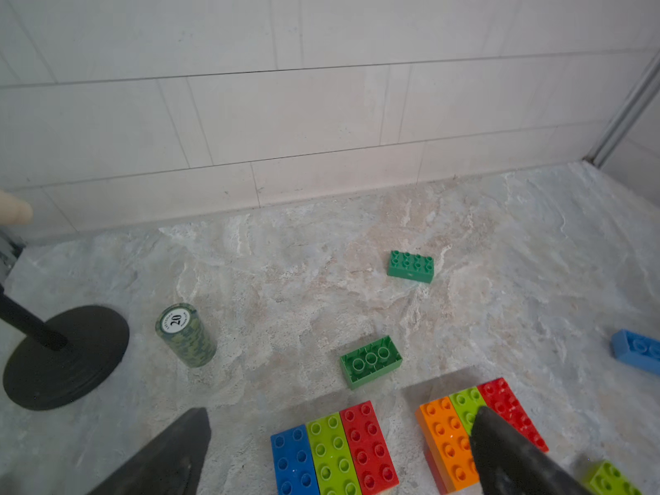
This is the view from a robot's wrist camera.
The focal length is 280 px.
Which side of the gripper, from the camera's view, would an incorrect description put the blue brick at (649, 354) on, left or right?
left
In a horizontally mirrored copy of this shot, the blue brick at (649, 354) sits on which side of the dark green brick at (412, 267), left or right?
left
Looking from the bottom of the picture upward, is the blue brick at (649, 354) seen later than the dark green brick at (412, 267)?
no
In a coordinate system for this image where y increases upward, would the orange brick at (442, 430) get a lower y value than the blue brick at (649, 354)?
yes
